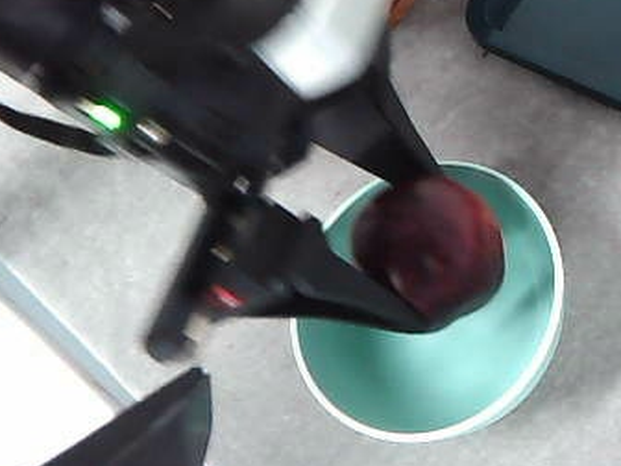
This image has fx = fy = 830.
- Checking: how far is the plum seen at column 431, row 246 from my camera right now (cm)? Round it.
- Somewhere near 27 centimetres.
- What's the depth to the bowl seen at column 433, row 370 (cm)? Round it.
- The camera is 38 centimetres from the bowl seen at column 433, row 370.
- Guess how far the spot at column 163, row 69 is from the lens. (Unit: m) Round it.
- I'd estimate 0.22 metres.
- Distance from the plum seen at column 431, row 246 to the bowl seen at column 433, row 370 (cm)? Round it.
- Approximately 12 centimetres.
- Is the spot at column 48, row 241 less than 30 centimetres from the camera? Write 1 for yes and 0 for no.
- 0
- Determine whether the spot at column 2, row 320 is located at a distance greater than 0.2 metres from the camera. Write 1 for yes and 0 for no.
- 1
